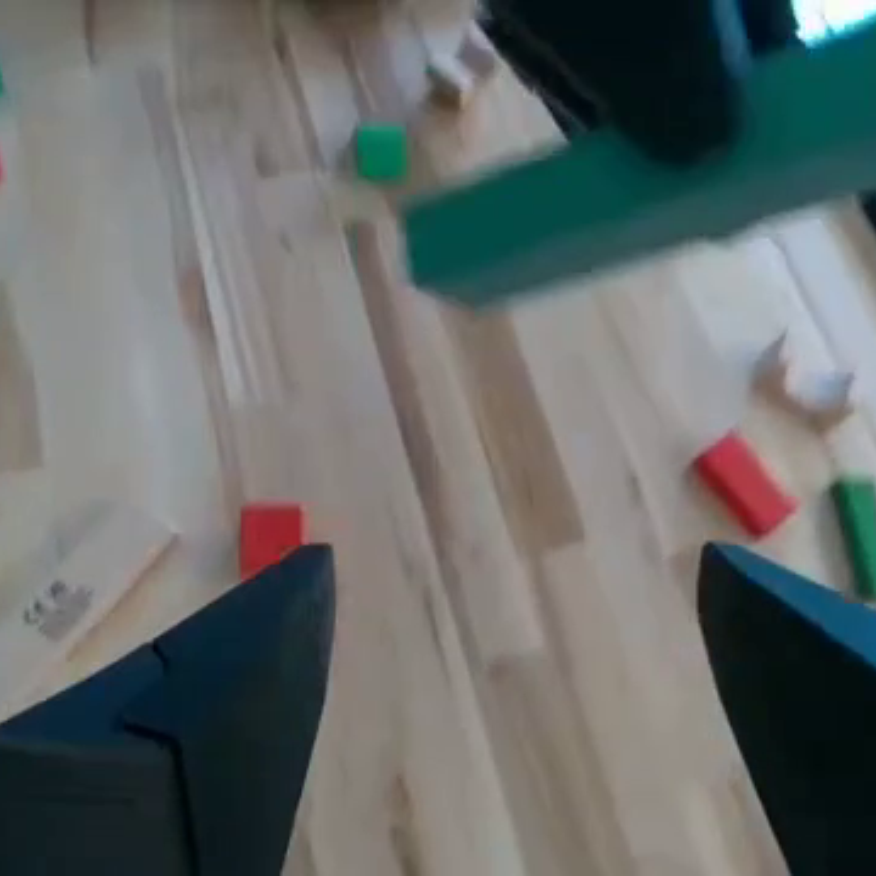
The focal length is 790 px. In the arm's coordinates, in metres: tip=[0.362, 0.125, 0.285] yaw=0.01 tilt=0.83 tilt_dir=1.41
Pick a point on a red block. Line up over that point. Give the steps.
Red block: pixel (731, 465)
Spot straight below the gripper: (356, 751)
Offset right in the image ~ 0.214 m
Offset up in the image ~ 0.163 m
Image right, in the arm's axes = (cos(yaw), sin(yaw)) = (cos(0.01), sin(0.01)) = (1.000, 0.010)
Image up, in the arm's axes = (-sin(yaw), cos(yaw)) = (-0.010, 1.000)
Move = offset right * image right + offset up * image up = 0.214 * (1.000, 0.010) + 0.163 * (-0.010, 1.000) = (0.212, 0.165) m
Target = tip + move = (0.362, 0.125) + (0.212, 0.165) = (0.574, 0.290) m
Length of the move = sqrt(0.212**2 + 0.165**2) = 0.269 m
Lined up to begin with (within 0.02 m)? 0.269 >= 0.02, so no
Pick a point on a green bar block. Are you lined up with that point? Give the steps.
Green bar block: pixel (860, 512)
Spot straight below the gripper: (356, 751)
Offset right in the image ~ 0.298 m
Offset up in the image ~ 0.142 m
Image right, in the arm's axes = (cos(yaw), sin(yaw)) = (cos(0.01), sin(0.01)) = (1.000, 0.010)
Image up, in the arm's axes = (-sin(yaw), cos(yaw)) = (-0.010, 1.000)
Move = offset right * image right + offset up * image up = 0.298 * (1.000, 0.010) + 0.142 * (-0.010, 1.000) = (0.297, 0.145) m
Target = tip + move = (0.362, 0.125) + (0.297, 0.145) = (0.659, 0.270) m
Length of the move = sqrt(0.297**2 + 0.145**2) = 0.331 m
Lined up (within 0.02 m)? 0.331 >= 0.02, so no
